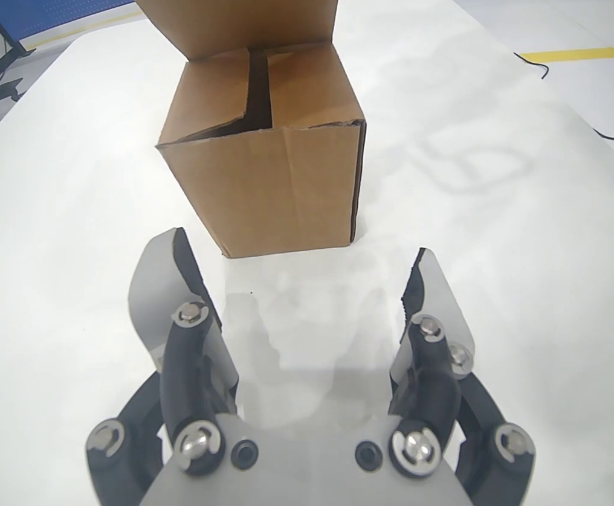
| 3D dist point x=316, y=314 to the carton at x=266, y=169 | 8 cm |
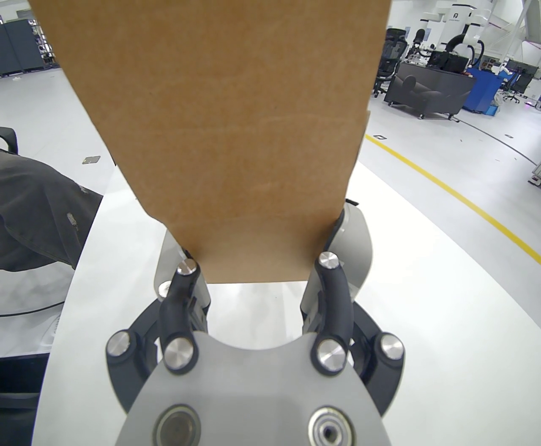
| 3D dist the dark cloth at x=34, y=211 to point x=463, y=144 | 368 cm |
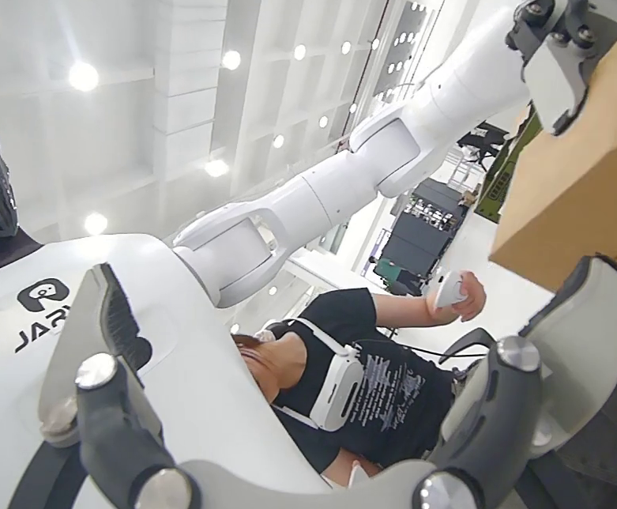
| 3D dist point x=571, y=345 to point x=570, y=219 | 7 cm |
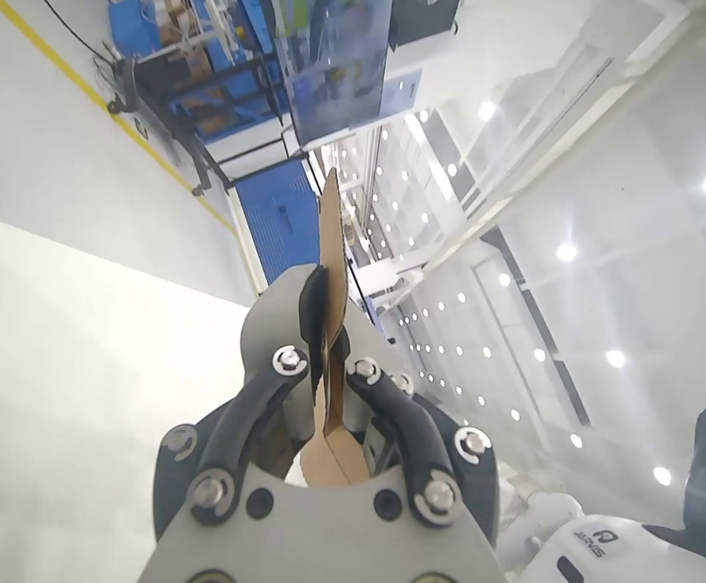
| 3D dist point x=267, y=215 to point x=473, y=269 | 443 cm |
